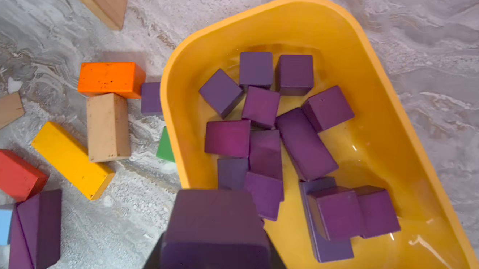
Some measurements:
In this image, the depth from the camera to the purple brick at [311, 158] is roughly 0.211 metres.
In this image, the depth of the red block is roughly 0.253 metres.
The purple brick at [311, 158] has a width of 0.030 metres.
